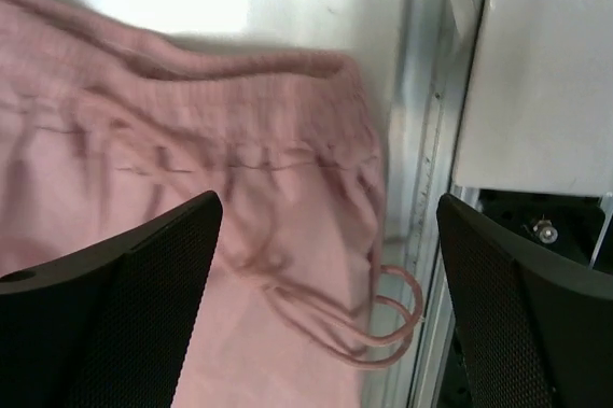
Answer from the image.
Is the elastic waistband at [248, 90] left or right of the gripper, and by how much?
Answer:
About 1.7 inches left, I think.
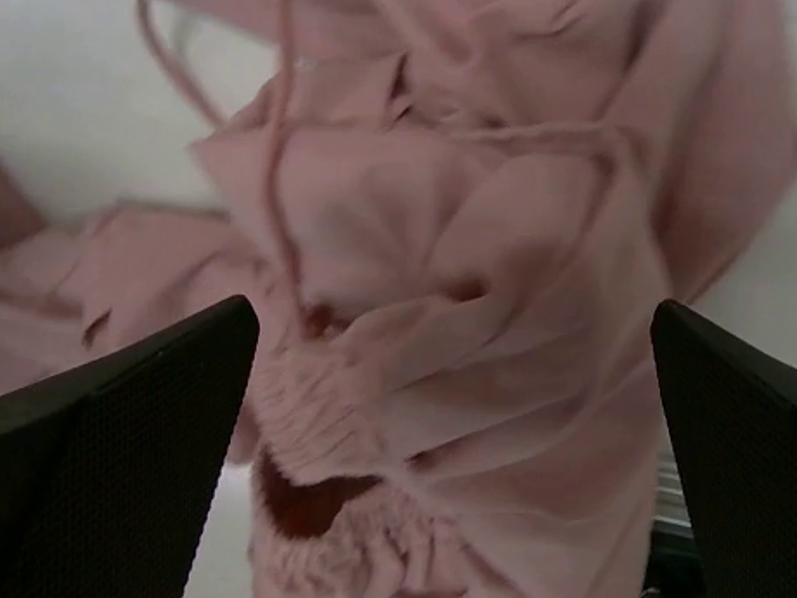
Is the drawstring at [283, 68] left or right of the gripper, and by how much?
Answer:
About 2.8 inches left, I think.
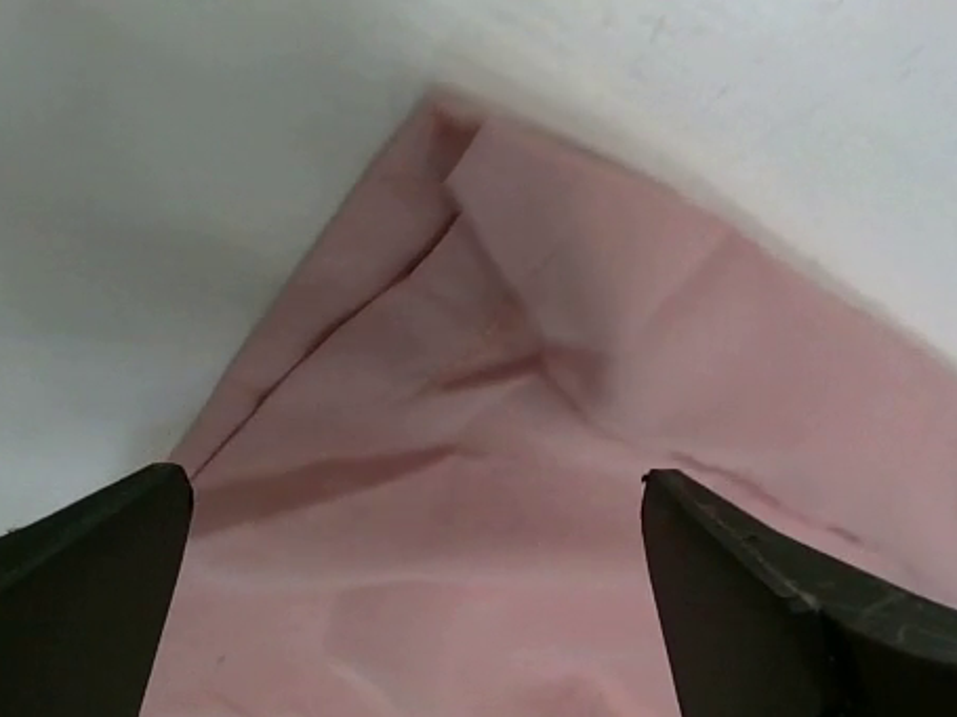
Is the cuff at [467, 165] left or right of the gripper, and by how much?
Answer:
About 0.4 inches right, I think.
